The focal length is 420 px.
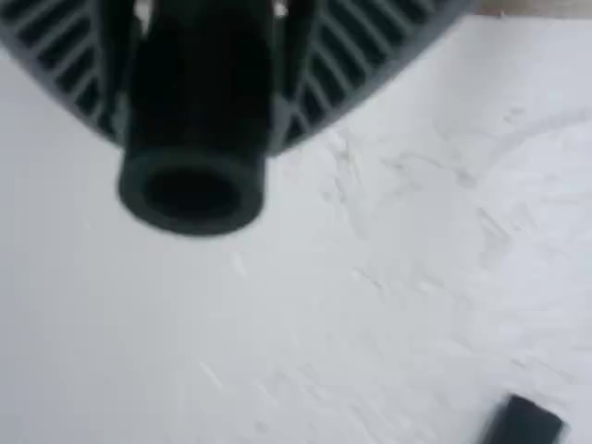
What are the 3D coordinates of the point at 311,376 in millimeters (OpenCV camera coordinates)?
(4, 100, 271)

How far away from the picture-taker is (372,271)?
26.6cm

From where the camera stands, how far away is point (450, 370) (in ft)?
0.876

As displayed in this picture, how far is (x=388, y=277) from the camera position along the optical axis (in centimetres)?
26.5

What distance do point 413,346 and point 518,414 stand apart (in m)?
0.080

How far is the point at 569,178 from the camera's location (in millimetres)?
256

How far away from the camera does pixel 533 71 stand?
9.90 inches

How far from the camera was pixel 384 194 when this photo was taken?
0.858ft

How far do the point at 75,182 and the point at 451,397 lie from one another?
277mm

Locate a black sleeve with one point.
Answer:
(193, 179)

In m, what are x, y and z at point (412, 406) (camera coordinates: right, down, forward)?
(0.069, 0.118, 0.269)

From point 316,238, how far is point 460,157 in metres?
0.102

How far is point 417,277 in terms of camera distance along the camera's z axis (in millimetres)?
265

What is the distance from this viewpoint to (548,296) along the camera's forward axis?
0.262 metres

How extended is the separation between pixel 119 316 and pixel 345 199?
16.6 cm
